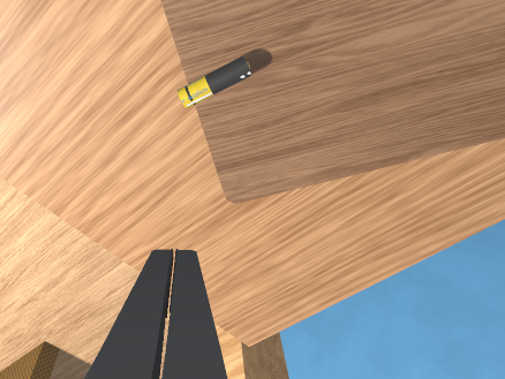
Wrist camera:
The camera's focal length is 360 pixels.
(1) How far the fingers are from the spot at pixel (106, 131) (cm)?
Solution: 25.5
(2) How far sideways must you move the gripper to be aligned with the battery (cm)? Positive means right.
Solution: +1.8
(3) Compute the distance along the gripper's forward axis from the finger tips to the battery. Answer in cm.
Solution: 21.3
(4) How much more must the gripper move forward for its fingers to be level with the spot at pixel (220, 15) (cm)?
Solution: 23.1
